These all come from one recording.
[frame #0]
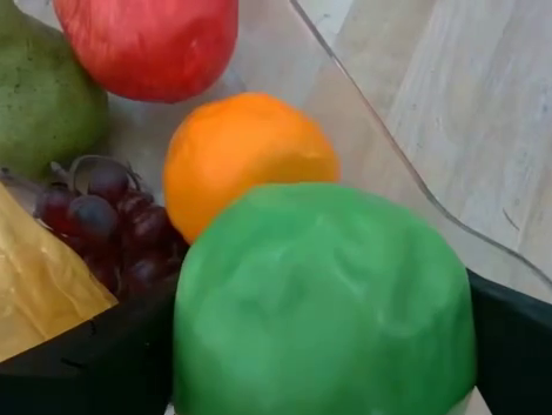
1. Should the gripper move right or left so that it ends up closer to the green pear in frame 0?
left
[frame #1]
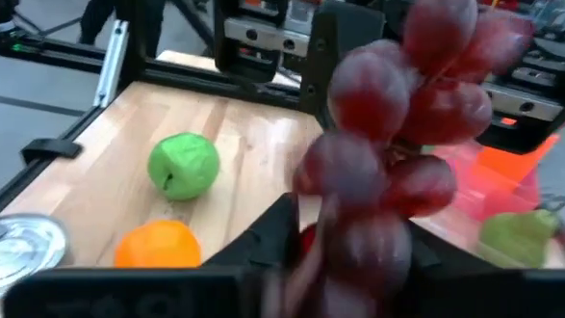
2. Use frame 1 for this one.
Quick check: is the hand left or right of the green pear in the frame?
left
